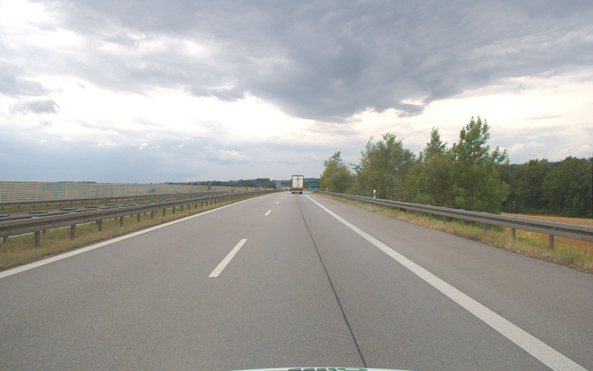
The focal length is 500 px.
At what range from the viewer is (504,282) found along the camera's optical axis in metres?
8.14

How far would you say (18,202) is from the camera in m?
37.0

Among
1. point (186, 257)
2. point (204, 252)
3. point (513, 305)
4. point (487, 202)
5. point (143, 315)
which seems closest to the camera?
point (143, 315)

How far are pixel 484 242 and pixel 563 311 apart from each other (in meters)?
7.88

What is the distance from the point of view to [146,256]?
10647 millimetres

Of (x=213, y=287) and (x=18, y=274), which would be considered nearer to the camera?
(x=213, y=287)

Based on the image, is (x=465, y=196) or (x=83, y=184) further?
(x=83, y=184)

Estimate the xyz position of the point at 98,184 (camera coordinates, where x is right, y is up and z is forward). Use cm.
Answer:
(-2219, -21, 5469)

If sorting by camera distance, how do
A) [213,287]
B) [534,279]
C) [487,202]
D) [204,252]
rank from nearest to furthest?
[213,287] < [534,279] < [204,252] < [487,202]

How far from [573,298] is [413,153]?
138 feet

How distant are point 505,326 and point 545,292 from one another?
2.24 m

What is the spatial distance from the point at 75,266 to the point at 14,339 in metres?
4.75

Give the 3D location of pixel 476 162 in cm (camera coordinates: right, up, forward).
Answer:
(1202, 132, 3433)

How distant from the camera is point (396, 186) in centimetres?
4365

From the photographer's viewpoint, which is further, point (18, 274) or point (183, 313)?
point (18, 274)

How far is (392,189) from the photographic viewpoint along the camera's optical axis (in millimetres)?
43625

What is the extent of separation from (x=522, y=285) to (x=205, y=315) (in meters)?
4.98

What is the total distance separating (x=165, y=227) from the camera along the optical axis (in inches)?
709

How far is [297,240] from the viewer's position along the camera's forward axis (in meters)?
14.1

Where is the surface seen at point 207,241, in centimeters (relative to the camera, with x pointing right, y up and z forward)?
(-256, -153, 1364)

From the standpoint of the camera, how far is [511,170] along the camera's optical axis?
3070cm

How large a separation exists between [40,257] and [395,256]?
744cm

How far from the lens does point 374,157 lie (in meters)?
46.4
